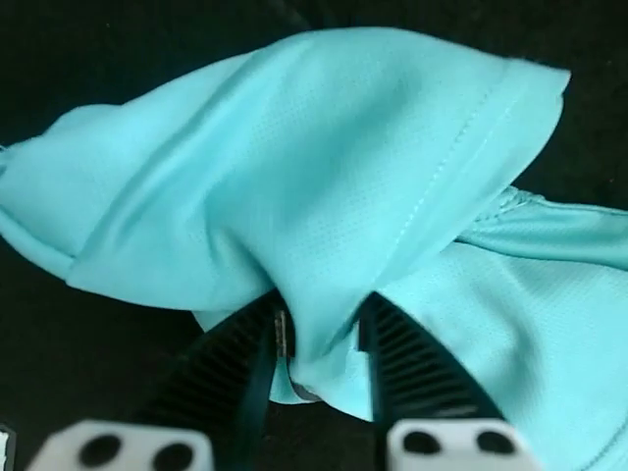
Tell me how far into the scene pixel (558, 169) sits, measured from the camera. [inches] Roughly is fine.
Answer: 6 in
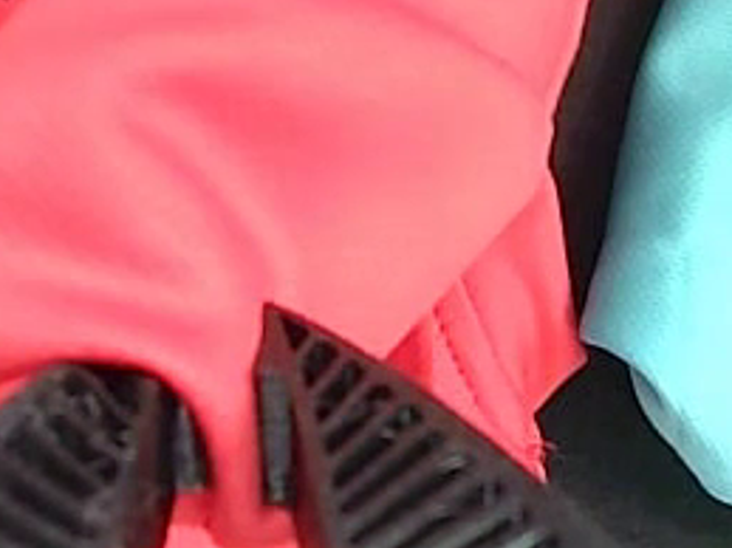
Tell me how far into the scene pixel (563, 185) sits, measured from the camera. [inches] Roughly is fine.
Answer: 9 in
